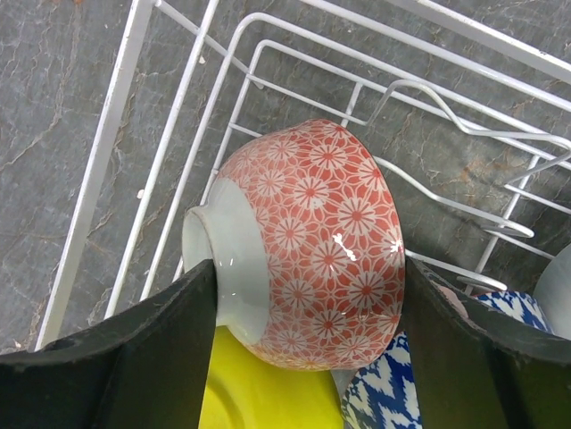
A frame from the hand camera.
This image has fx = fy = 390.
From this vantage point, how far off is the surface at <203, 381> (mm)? 118 millimetres.
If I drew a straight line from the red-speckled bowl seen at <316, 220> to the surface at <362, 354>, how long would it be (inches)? 2.1 inches.
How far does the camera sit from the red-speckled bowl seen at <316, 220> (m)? 0.129 metres.
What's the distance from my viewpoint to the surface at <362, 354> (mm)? 138 millimetres.
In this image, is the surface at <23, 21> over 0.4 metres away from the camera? No.
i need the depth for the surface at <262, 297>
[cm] 13.3 centimetres.
